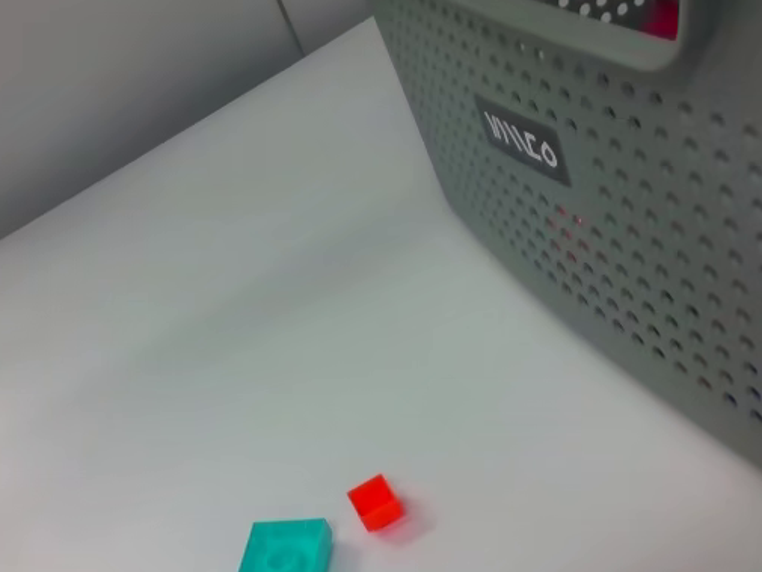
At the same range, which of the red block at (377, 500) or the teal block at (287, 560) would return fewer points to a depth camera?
the red block
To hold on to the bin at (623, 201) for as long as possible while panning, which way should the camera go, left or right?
right
